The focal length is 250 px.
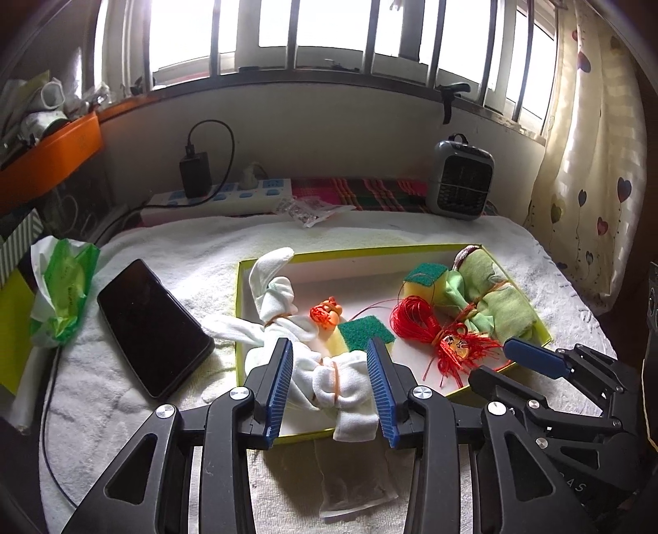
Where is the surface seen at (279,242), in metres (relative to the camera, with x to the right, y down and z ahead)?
(-0.057, -0.042, 0.289)

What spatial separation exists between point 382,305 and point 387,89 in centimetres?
40.9

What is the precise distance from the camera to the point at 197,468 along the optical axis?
121 mm

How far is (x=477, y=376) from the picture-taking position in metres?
0.13

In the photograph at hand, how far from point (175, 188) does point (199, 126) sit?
13.2 cm

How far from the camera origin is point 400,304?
0.698 feet

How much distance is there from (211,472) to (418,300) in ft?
0.64

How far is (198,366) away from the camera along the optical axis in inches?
6.81

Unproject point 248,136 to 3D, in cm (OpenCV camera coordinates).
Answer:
(-14.5, -25.9, 39.2)

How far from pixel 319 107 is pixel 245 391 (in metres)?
0.46

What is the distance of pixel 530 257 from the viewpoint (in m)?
0.32

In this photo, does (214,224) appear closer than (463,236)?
Yes

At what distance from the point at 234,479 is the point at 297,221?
30.1 centimetres

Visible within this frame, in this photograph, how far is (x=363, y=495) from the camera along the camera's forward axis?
0.12 meters

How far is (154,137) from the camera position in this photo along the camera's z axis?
0.34 meters

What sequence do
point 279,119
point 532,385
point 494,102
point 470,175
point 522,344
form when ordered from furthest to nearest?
point 494,102, point 279,119, point 470,175, point 532,385, point 522,344

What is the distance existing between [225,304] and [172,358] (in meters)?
0.07

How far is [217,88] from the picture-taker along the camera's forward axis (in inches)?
12.49

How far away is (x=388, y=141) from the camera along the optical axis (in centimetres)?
44.3

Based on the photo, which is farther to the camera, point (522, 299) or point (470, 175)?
point (470, 175)

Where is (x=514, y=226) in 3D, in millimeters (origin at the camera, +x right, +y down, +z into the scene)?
(371, -104, 397)

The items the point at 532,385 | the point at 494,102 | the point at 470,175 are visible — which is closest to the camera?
the point at 532,385

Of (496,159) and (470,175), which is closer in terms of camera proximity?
(470,175)
